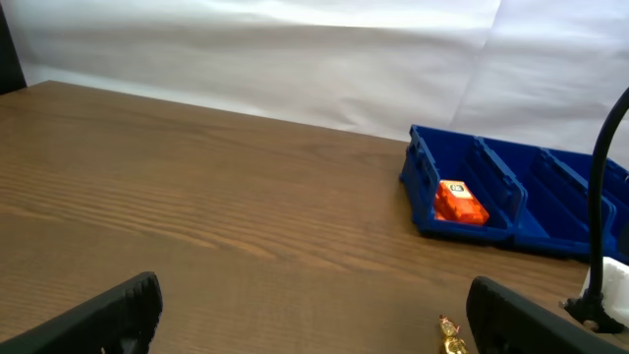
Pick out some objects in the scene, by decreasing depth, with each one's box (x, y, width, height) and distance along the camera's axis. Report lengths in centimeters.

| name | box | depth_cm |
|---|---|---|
| blue plastic bin | [400, 125, 218, 131] | 45.5 |
| blue plastic bin | [551, 150, 78, 114] | 43.7 |
| orange packet | [434, 180, 55, 45] | 37.7 |

